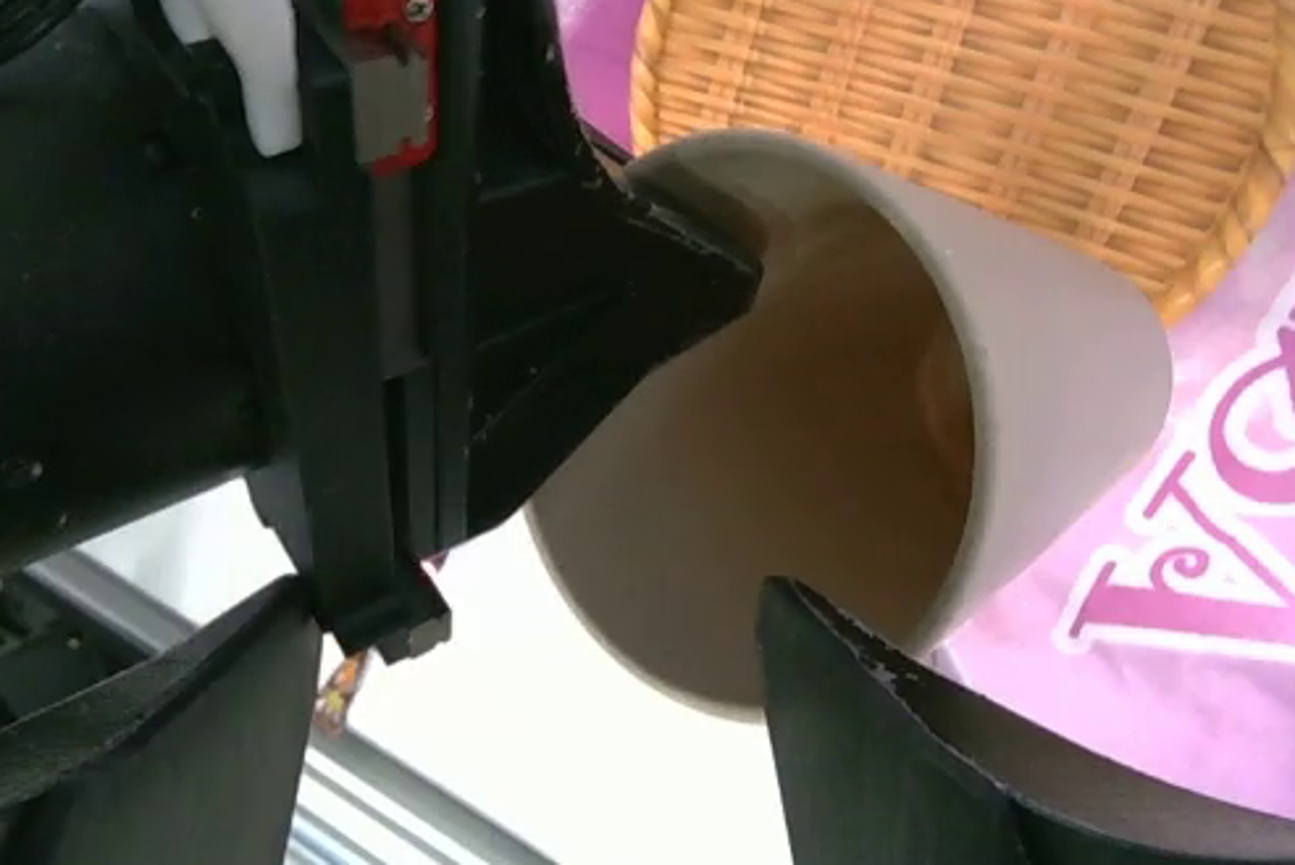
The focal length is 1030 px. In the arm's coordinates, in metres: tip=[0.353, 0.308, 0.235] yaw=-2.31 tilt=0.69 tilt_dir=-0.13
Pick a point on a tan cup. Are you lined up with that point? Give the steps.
Tan cup: pixel (841, 411)
Going straight down, the gripper lands at: (667, 470)
Error right in the picture ≈ 0.024 m
Error up in the picture ≈ 0.002 m
Picture right, in the arm's axes = (cos(yaw), sin(yaw)) = (cos(-2.31), sin(-2.31)) = (-0.674, -0.739)
Picture up, in the arm's axes = (-sin(yaw), cos(yaw)) = (0.739, -0.674)
Move = error right × picture right + error up × picture up = 0.024 × (-0.674, -0.739) + 0.002 × (0.739, -0.674) = (-0.015, -0.019) m
New position = tip + move = (0.353, 0.308) + (-0.015, -0.019) = (0.338, 0.289) m
Length of the move = √((-0.015)² + (-0.019)²) = 0.024 m
Lined up (within 0.02 m)? 0.024 ≥ 0.02, so no
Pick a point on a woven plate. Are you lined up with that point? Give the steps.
Woven plate: pixel (1052, 17)
Going straight down, the gripper lands at: (667, 470)
Error right in the picture ≈ 0.054 m
Error up in the picture ≈ 0.090 m
Picture right, in the arm's axes = (cos(yaw), sin(yaw)) = (cos(-2.31), sin(-2.31)) = (-0.674, -0.739)
Picture up, in the arm's axes = (-sin(yaw), cos(yaw)) = (0.739, -0.674)
Move = error right × picture right + error up × picture up = 0.054 × (-0.674, -0.739) + 0.090 × (0.739, -0.674) = (0.030, -0.101) m
New position = tip + move = (0.353, 0.308) + (0.030, -0.101) = (0.383, 0.207) m
Length of the move = √(0.030² + (-0.101)²) = 0.105 m
Lined up (within 0.02 m)? 0.105 ≥ 0.02, so no
